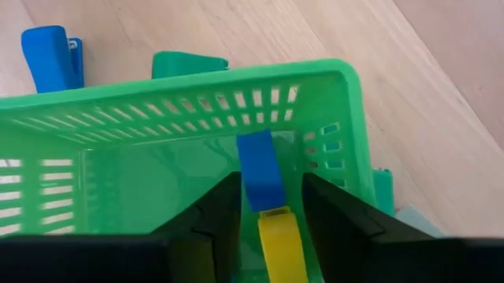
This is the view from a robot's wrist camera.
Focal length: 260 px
[request] Measuring distance in pixels from the image's bottom edge, which of the yellow block near (x=280, y=240) or the blue block near (x=264, y=192) is farther?
[reply] the blue block
[request] If the screen darkens row by row starting at the bottom, which of the yellow block near (x=280, y=240) or the blue block near (x=264, y=192) goes dark first?
[reply] the yellow block
